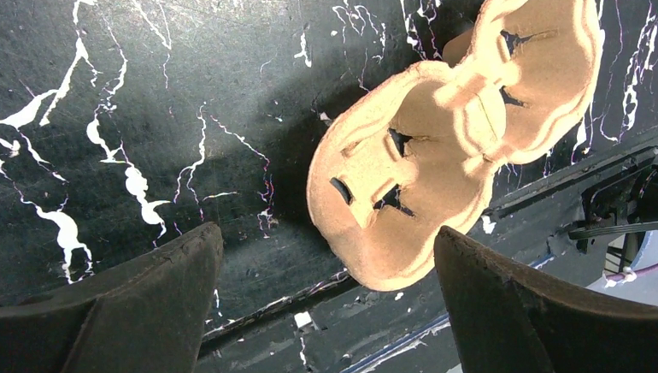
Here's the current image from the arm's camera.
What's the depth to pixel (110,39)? 14.8 centimeters.
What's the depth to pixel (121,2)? 14.7 centimeters.
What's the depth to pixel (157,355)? 9.6 centimeters.
